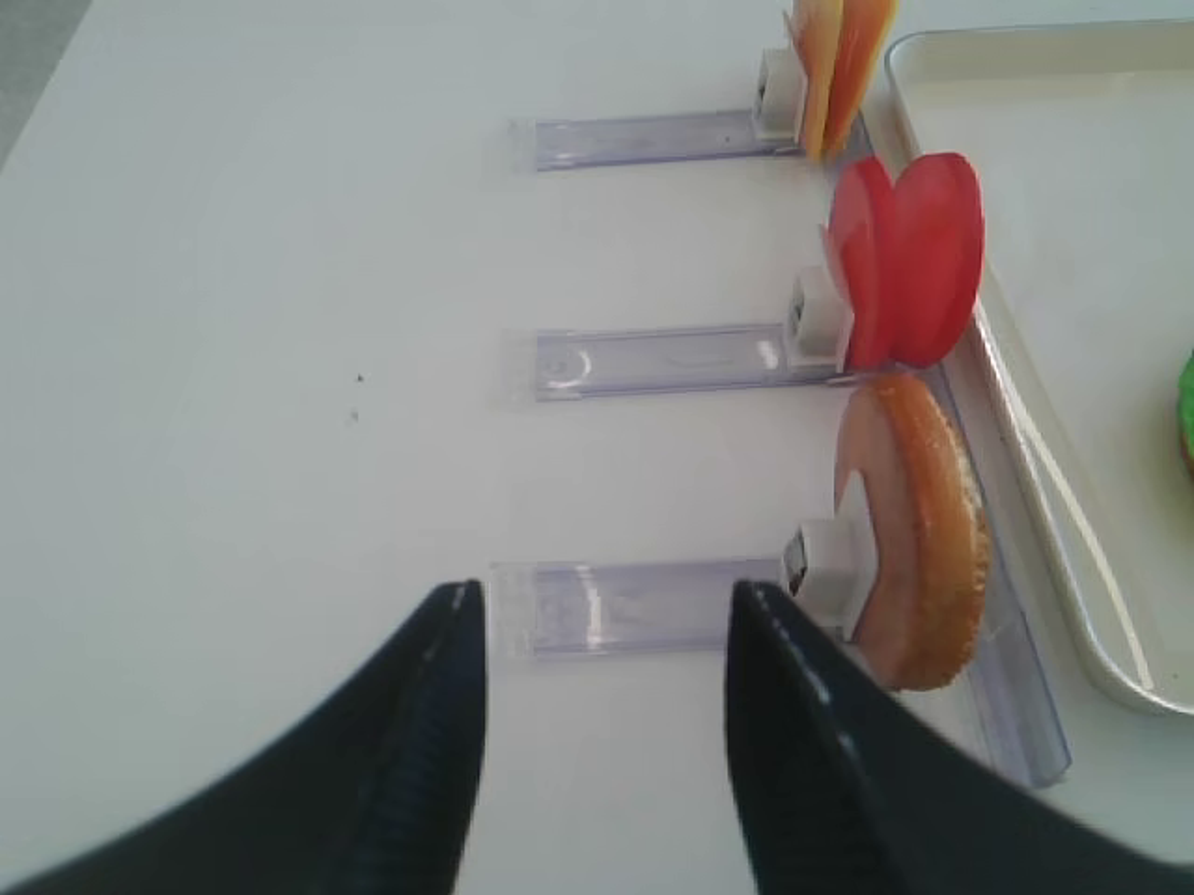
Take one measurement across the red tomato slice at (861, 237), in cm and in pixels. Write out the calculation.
True size ≈ 7.8 cm
Edge pixels: (861, 161), (861, 368)
Size in pixels = 368 - 161 = 207 px
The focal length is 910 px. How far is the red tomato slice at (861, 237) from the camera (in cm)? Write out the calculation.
Depth = focal length * true size / size in pixels = 910 * 7.8 / 207 = 34.3 cm
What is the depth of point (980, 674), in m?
0.315
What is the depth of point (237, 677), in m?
0.326
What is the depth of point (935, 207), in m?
0.340
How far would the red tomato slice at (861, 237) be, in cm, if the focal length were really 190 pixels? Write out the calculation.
Depth = focal length * true size / size in pixels = 190 * 7.8 / 207 = 7.2 cm
